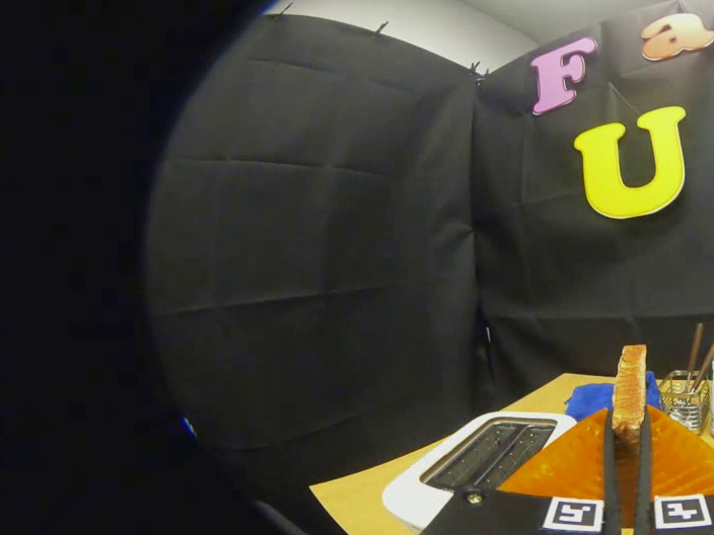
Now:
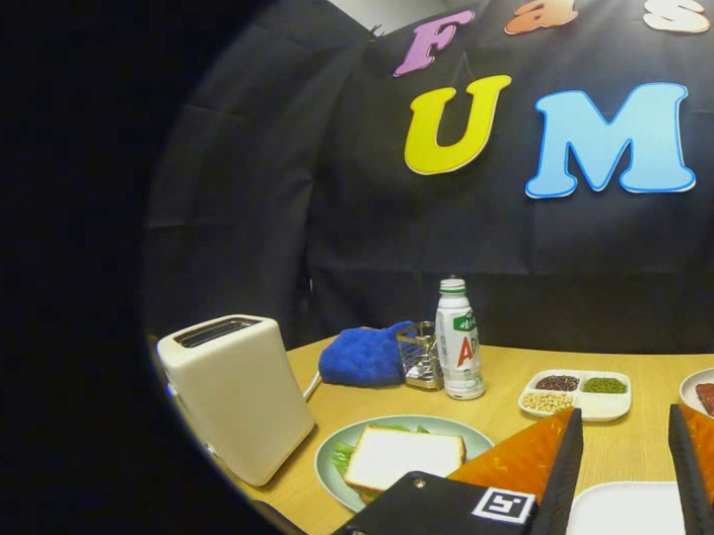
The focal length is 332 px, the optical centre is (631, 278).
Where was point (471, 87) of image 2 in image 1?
[641, 122]
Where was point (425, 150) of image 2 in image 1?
[612, 192]
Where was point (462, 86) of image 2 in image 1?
[630, 121]
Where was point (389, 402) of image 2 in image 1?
hidden
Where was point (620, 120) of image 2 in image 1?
out of view
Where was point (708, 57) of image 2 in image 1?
out of view
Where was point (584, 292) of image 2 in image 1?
out of view
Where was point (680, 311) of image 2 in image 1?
out of view
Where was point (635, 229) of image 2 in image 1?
out of view
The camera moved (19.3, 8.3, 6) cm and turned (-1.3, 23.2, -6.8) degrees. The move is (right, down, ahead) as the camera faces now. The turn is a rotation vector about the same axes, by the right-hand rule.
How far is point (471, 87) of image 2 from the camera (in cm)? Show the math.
Match in image 1: (641, 122)
Lens distortion: too large to triangulate
Depth ≈ 66.6 cm
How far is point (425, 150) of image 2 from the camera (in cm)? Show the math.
Match in image 1: (612, 192)
Lens distortion: too large to triangulate
Depth ≈ 67.7 cm
